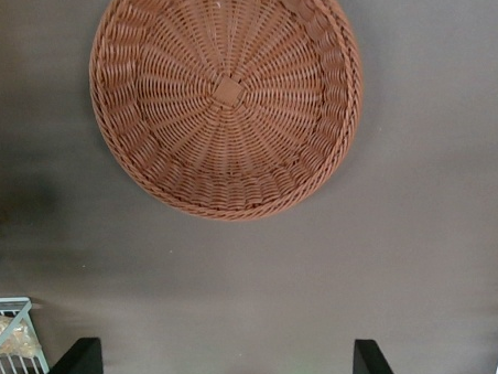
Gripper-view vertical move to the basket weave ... Up.
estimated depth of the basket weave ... 19.2 inches.
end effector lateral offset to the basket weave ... Left: 1.0 inches.
